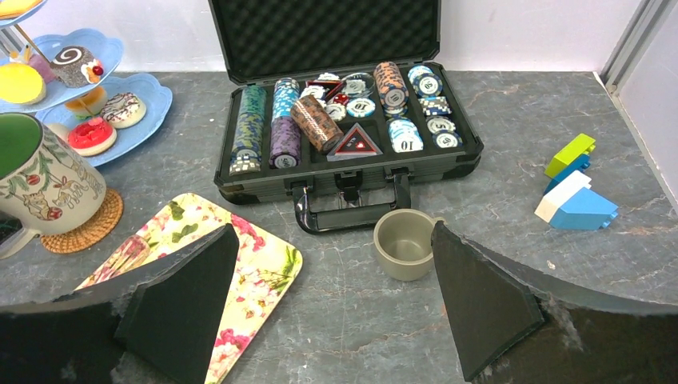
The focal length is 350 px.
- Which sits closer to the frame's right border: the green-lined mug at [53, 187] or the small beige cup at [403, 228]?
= the small beige cup
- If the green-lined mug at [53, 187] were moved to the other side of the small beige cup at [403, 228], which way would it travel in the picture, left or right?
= right
